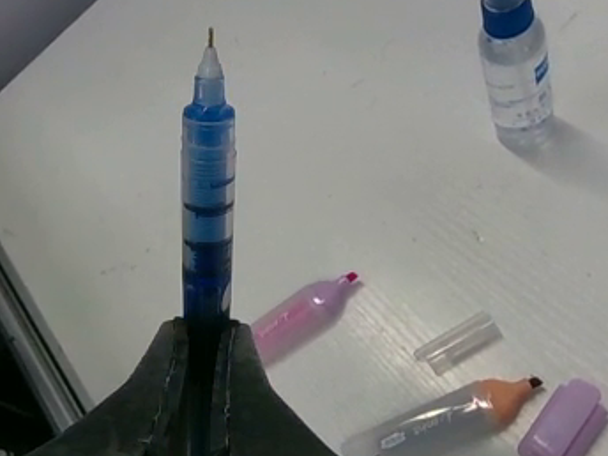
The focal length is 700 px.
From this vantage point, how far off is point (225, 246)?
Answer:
124 mm
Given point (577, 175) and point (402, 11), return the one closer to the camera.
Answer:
Point (577, 175)
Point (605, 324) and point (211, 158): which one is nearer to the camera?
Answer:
Point (211, 158)
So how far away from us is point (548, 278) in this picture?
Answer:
373 mm
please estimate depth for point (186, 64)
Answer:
552 mm
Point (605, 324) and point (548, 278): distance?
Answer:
36 mm
